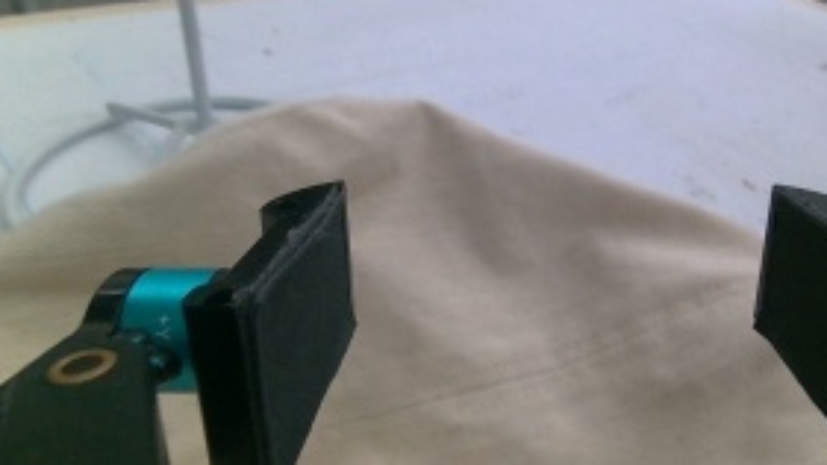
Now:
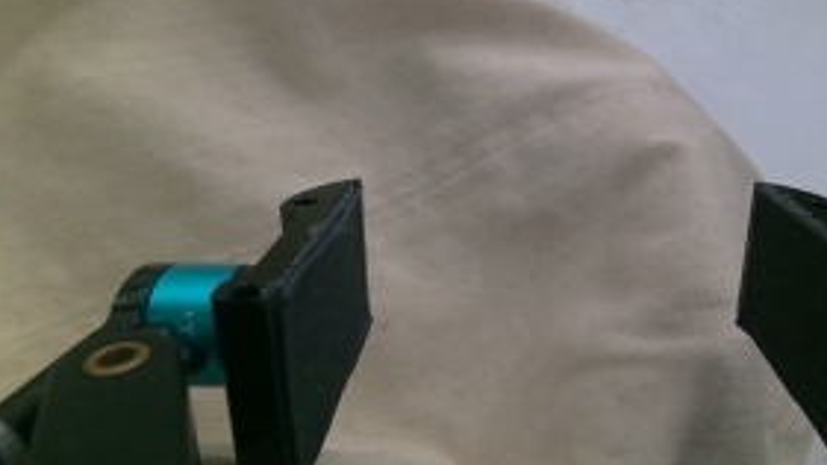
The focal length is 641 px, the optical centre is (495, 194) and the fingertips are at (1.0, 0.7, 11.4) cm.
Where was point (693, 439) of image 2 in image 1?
out of view
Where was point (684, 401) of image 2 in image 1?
out of view
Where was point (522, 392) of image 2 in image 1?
out of view
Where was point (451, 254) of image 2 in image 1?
[610, 413]
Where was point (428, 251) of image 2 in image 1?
[590, 408]
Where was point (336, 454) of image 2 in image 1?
out of view
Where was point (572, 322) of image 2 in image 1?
out of view
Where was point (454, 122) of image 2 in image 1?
[617, 301]
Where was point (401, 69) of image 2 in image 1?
[576, 255]
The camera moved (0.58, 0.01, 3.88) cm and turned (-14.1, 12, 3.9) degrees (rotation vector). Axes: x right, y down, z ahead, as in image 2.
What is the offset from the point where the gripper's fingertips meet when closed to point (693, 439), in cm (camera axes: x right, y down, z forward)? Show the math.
Same point in image 1: out of view, so can't triangulate
Estimated depth: about 12.6 cm
Right of the camera = (x - centre x) * depth / focal length = (693 - 495) * 12.6 / 641 = 3.9 cm
Down from the camera = (y - centre y) * depth / focal length = (439 - 194) * 12.6 / 641 = 4.8 cm
Offset = (right, down, depth) - fingertips = (3.9, 4.8, 12.6) - (1.0, 0.7, 11.4) = (2.9, 4.1, 1.2) cm
Would closing now pinch that exact spot? no
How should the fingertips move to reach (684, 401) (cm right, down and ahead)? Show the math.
Same point in image 1: out of view, so can't triangulate
Estimated depth: about 12.8 cm
Right of the camera = (x - centre x) * depth / focal length = (684 - 495) * 12.8 / 641 = 3.8 cm
Down from the camera = (y - centre y) * depth / focal length = (401 - 194) * 12.8 / 641 = 4.1 cm
Offset = (right, down, depth) - fingertips = (3.8, 4.1, 12.8) - (1.0, 0.7, 11.4) = (2.8, 3.4, 1.4) cm
Would closing now pinch that exact spot? no
